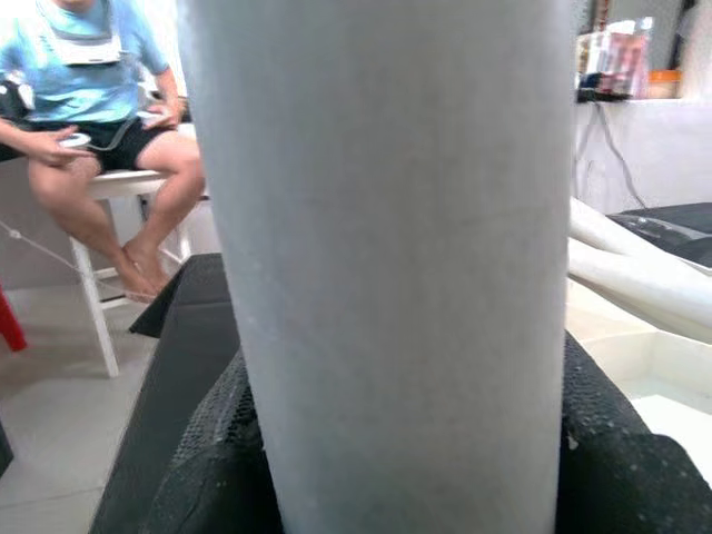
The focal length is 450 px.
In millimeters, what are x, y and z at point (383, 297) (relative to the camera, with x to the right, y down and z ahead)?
(3, 4, 54)

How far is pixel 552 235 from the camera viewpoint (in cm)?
5.6

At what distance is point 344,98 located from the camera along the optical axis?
48 millimetres

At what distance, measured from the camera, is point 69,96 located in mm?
1199

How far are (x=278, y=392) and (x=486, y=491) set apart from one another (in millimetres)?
29

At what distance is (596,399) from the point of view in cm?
6.4

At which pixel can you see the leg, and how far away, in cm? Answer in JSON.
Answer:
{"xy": [389, 255], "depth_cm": 5.3}

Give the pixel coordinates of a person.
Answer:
[100,100]

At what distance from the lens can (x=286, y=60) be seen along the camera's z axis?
48mm

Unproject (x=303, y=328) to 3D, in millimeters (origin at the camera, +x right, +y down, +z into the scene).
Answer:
(-7, 9, 57)

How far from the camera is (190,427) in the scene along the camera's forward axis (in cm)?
6.5

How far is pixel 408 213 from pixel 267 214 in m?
0.017

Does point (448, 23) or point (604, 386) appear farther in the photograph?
point (604, 386)

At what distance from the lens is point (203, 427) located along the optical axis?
65 mm

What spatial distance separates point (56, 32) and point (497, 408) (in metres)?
1.463

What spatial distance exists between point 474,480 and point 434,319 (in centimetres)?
2.1

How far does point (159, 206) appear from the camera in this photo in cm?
127.8
